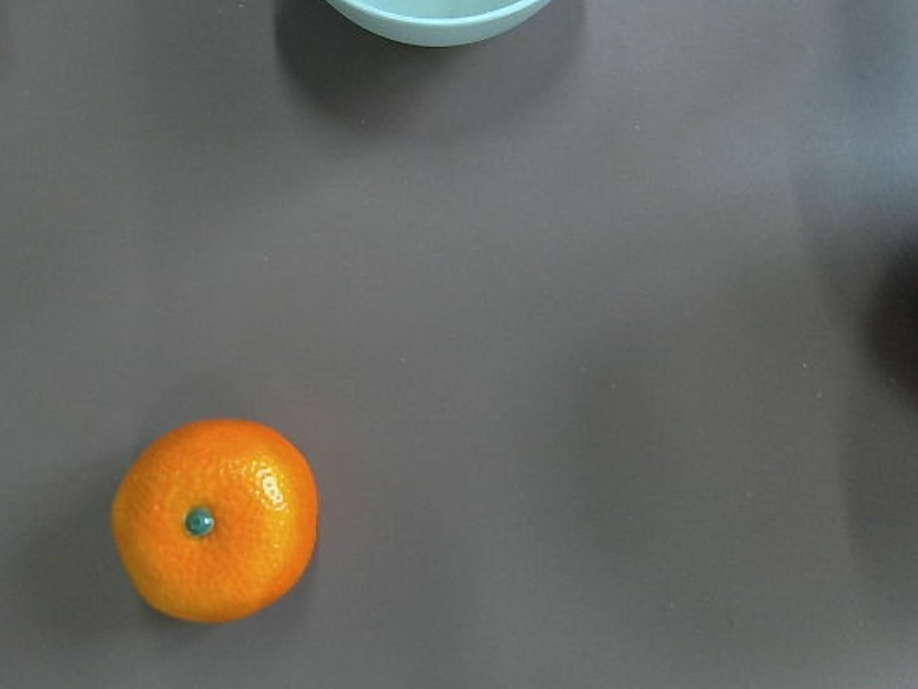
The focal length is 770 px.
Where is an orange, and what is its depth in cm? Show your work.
Location: (217, 520)
Endpoints: (112, 520), (318, 520)
Apparent span = 318 - 112 = 206 px
Real span: about 7.1 cm
Depth = focal length * real span / apparent span = 770 * 7.1 / 206 = 26.5 cm
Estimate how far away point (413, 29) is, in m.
0.29
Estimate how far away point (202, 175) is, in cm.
33.4
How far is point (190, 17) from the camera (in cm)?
34.5
